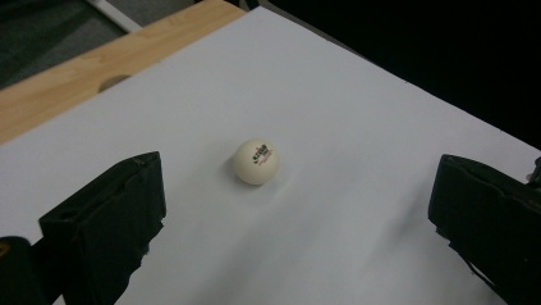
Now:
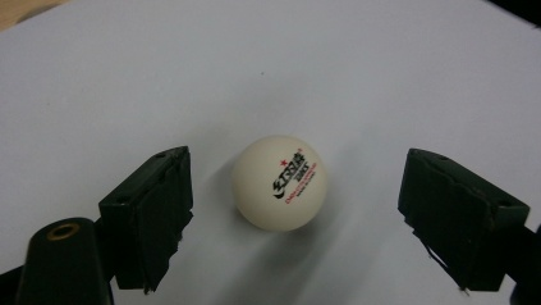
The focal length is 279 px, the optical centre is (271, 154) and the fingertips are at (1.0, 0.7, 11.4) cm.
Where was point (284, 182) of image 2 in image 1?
[257, 156]
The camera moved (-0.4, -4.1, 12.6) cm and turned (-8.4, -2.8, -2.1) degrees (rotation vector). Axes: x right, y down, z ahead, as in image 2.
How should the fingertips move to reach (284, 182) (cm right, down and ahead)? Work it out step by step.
In image 1: (257, 156)
Lens distortion: small
With the camera's turn undone = (257, 156) rotated by (8.4, 2.8, 2.1) degrees = (271, 115)
Shift in y = 115 - 182 = -67 px
Pixels from centre = 115 - 154 = -39 px
Depth = (focal length * move down - pixels from centre * move ahead) / shift = (279 * (-4.1) - (-39) * 12.6) / (-67) = (-1143.9 - (-491.4)) / (-67) = -652.5 / (-67) = 9.7 cm
Right of the camera = (x - centre x) * depth / focal length = (284 - 271) * 9.7 / 279 = 0.5 cm
Down from the camera = (y - centre y) * depth / focal length = (182 - 154) * 9.7 / 279 = 1.0 cm
Offset = (right, down, depth) - fingertips = (0.5, 1.0, 9.7) - (1.0, 0.7, 11.4) = (-0.5, 0.3, -1.7) cm
Is that point where the fingertips would close? yes
